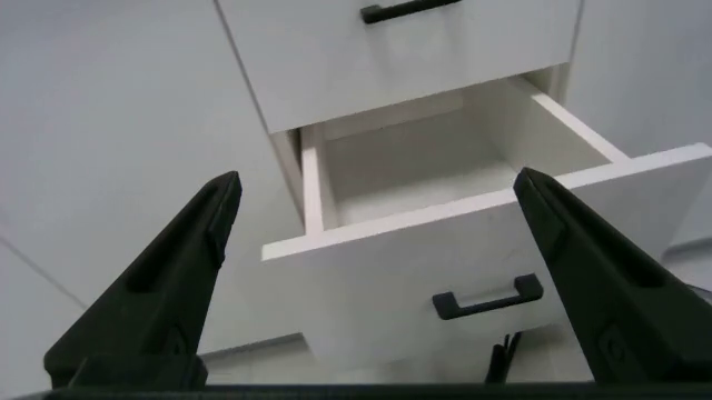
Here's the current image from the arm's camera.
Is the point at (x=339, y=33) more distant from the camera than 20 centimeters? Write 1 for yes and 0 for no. 1
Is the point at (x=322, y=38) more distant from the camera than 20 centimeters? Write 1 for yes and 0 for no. 1
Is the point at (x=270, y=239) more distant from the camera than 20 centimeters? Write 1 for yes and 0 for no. 1
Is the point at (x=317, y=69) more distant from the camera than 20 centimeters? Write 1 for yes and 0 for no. 1
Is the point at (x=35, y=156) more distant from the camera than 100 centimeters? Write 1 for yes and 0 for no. 0
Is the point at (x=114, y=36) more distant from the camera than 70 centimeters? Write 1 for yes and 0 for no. 0
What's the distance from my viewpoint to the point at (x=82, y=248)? ~50.1 centimeters
